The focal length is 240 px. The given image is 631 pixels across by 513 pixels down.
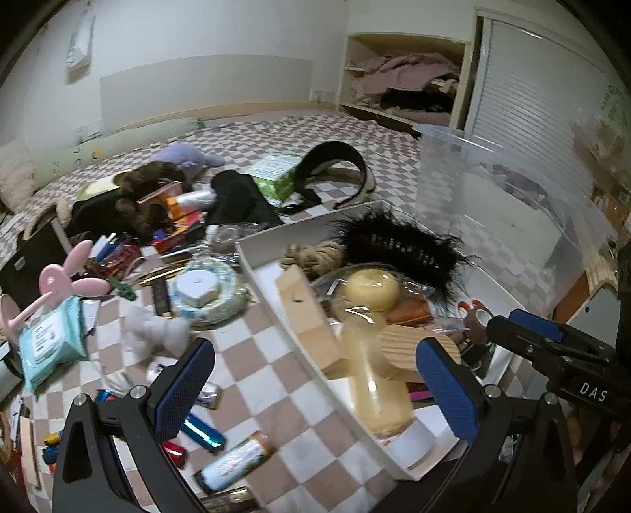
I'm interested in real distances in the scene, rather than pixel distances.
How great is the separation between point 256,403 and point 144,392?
153 mm

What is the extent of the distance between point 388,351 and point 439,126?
1.446 feet

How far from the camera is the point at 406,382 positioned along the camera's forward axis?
18.9cm

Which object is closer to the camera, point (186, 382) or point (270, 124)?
point (186, 382)

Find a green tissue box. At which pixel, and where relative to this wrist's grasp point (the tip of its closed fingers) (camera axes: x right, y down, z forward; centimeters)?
(278, 177), offset (-6.8, -21.7, 31.6)

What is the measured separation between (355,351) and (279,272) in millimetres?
155

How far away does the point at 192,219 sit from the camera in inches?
13.57

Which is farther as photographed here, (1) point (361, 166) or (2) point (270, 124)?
(2) point (270, 124)

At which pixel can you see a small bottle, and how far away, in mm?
[236,461], 145 mm

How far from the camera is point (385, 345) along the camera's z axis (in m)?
0.18

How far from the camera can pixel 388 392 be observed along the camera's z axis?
0.18 m

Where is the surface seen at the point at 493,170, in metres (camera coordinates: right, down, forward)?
(0.250, -0.139, 0.246)

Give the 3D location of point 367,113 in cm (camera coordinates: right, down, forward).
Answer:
(33.0, -95.9, 122.2)

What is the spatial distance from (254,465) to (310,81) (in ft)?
5.27

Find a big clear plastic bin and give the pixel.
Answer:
[509,202]

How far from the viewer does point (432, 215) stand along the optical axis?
0.39 metres

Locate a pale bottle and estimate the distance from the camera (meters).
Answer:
[372,377], 0.190 meters

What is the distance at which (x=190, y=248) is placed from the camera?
1.024 feet

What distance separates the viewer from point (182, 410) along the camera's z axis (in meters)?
0.07

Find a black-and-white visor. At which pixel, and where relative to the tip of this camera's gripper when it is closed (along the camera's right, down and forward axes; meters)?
[336,150], offset (0.053, -0.301, 0.360)

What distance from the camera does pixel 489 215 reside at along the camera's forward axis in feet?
0.95

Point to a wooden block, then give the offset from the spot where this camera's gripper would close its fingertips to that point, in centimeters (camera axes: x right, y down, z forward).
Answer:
[310,315], offset (-0.2, 1.0, 11.0)
